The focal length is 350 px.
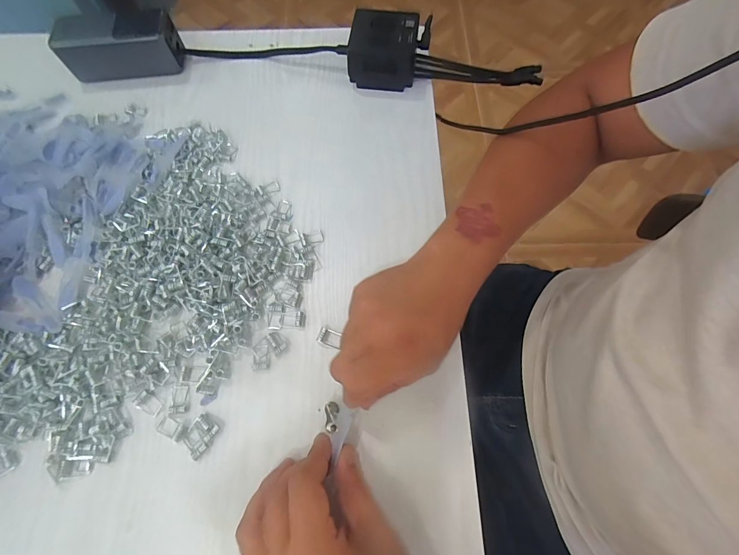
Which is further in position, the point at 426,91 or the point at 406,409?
the point at 426,91

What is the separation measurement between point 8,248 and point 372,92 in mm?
413

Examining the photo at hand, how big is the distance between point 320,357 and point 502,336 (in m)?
0.266

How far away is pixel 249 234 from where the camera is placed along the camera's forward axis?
35.3 cm

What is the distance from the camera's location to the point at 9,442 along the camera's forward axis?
0.940ft

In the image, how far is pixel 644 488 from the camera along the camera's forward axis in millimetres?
260

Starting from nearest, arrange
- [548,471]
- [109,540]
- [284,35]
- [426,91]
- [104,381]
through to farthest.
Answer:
[109,540] < [104,381] < [548,471] < [426,91] < [284,35]

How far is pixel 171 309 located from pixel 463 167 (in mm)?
1157

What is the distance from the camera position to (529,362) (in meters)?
0.422

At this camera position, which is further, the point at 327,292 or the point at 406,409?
the point at 327,292

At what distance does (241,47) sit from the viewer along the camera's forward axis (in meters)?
0.458

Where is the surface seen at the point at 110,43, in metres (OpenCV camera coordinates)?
(-0.293, -0.265, 0.396)

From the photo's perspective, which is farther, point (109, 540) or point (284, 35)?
point (284, 35)

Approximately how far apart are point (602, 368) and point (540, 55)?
2.006 metres

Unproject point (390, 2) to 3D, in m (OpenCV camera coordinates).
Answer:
(0.129, -1.658, 2.100)

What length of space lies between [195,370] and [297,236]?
155 mm

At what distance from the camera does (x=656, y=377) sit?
0.847ft

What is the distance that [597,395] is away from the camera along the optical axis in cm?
29.7

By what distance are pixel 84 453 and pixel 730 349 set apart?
464 millimetres

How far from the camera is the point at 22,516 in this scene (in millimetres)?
270

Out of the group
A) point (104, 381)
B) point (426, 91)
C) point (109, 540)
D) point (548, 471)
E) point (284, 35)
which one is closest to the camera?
point (109, 540)

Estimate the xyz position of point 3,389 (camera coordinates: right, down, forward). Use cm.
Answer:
(-30.7, 9.4, 29.8)

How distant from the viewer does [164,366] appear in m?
0.307
